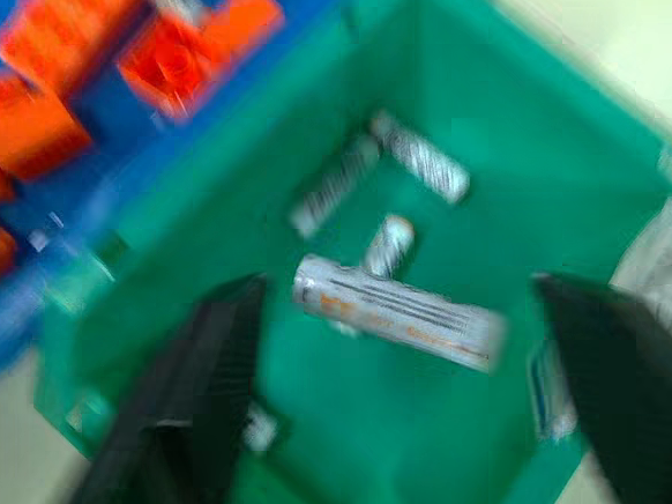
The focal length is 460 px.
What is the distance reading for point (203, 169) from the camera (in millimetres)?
126

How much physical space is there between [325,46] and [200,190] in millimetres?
57

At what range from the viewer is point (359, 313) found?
153mm

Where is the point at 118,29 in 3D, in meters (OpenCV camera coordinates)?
(-0.100, -0.102, 0.205)

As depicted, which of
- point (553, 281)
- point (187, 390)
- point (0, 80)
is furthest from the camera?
point (0, 80)

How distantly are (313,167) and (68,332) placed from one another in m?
0.110

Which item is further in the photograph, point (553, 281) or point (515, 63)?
point (515, 63)

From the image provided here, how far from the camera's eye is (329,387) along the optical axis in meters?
0.193

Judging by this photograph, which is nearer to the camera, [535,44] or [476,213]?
[535,44]

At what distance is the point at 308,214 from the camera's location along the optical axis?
0.204 m

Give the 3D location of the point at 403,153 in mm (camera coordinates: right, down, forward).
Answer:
(31, -46, 210)

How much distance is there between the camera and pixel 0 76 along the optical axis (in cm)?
19.9

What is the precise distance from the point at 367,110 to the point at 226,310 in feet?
0.465

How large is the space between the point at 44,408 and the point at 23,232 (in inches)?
3.84

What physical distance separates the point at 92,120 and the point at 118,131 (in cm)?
1.3

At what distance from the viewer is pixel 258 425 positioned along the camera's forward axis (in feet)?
0.601

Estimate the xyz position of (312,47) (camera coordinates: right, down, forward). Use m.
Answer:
(-0.007, -0.060, 0.133)

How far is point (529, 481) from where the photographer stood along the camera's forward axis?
0.119 meters

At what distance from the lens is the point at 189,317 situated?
2.96 inches

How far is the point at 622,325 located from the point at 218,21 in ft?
0.641

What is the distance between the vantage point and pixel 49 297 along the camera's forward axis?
11.7cm

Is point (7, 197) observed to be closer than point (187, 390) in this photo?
No

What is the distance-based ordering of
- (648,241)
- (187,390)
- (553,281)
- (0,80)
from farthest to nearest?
(0,80) → (648,241) → (553,281) → (187,390)
